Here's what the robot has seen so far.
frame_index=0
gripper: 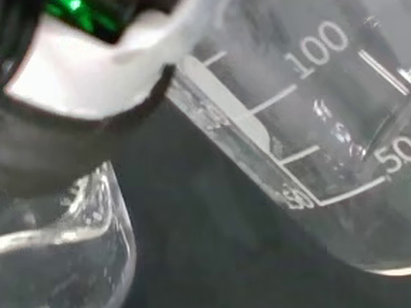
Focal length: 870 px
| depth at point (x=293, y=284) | 29.5 cm |
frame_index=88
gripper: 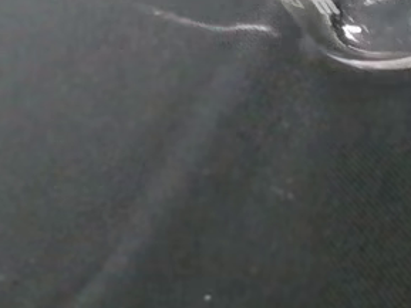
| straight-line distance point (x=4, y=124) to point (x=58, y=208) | 6.1 cm |
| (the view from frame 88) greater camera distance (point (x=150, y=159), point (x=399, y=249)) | point (x=150, y=159) |
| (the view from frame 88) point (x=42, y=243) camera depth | 20.4 cm |
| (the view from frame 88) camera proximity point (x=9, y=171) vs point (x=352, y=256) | point (x=352, y=256) |
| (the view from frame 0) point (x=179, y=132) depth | 32.4 cm |
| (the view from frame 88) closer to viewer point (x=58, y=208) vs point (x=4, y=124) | point (x=58, y=208) |
